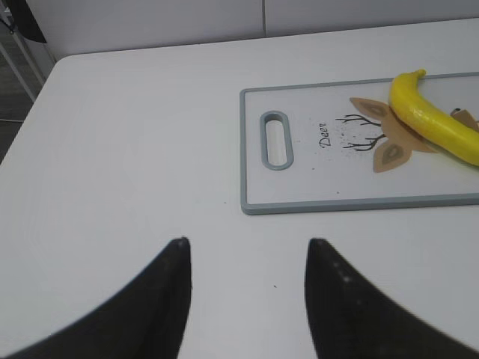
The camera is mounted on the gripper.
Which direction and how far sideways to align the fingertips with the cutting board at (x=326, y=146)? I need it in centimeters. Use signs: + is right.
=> 10.5
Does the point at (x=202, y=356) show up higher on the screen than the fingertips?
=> no
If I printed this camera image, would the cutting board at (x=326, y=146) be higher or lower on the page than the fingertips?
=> higher
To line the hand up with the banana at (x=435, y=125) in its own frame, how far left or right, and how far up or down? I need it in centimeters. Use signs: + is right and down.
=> [22.4, 3.3]
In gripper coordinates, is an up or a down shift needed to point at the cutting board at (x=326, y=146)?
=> down
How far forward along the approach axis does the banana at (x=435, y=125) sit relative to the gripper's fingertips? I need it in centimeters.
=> 32.8
